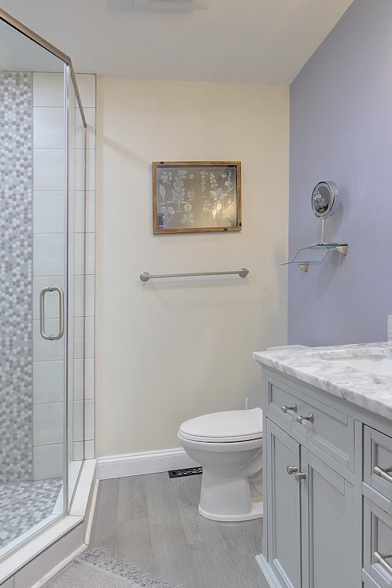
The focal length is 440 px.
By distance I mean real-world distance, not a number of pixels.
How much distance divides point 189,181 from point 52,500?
1825 millimetres

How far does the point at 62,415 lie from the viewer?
2.08m

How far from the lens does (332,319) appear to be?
2148mm

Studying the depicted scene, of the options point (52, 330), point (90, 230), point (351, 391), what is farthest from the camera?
point (90, 230)

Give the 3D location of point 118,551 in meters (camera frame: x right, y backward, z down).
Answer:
(-0.32, -1.79, 1.05)

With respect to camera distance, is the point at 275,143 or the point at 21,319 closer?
the point at 21,319

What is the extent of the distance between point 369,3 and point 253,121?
0.99 metres

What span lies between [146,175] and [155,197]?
143 mm

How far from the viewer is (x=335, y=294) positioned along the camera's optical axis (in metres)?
2.11

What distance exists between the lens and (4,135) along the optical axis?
2017mm

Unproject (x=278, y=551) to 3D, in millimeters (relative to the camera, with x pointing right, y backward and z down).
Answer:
(259, -1360, 807)

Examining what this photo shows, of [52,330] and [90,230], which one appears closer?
[52,330]

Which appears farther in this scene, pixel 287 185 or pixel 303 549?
pixel 287 185

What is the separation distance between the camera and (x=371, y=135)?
178 centimetres

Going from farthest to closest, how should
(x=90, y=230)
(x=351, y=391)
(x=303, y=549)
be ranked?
(x=90, y=230) > (x=303, y=549) > (x=351, y=391)

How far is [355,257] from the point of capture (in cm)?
191

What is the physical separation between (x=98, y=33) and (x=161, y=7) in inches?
15.6

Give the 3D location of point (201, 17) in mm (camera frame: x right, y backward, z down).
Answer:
(26, -1988, -1256)

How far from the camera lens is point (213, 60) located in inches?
93.8

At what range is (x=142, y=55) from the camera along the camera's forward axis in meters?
2.31

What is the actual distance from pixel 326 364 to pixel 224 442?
891mm

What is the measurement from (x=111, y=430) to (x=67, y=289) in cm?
97

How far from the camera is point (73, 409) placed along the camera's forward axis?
7.42 ft
